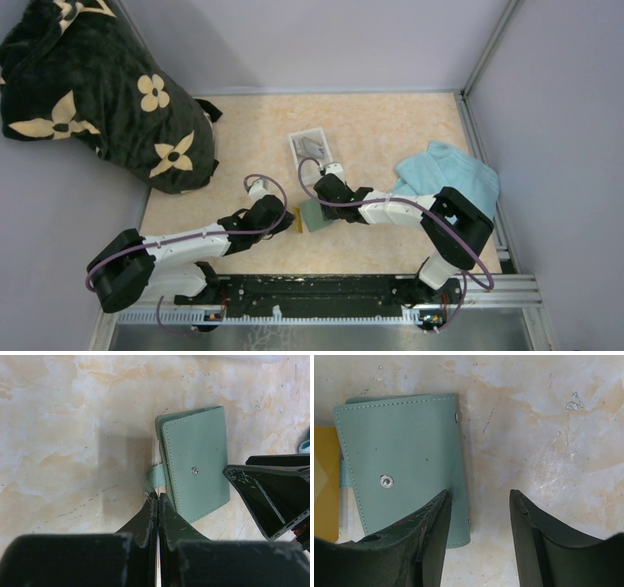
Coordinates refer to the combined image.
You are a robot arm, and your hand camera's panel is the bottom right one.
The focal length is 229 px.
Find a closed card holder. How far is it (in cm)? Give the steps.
Pixel: (403, 455)
Edge pixels: (347, 478), (463, 466)
Size in pixels = √((463 − 347)² + (478 − 466)²) = 117 px
True size ≈ 7.7 cm
Distance = focal length × true size / size in pixels = 229 × 7.7 / 117 = 15.1 cm
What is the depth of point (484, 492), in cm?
16.5
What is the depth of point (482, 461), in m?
0.160
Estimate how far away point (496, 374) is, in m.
0.146
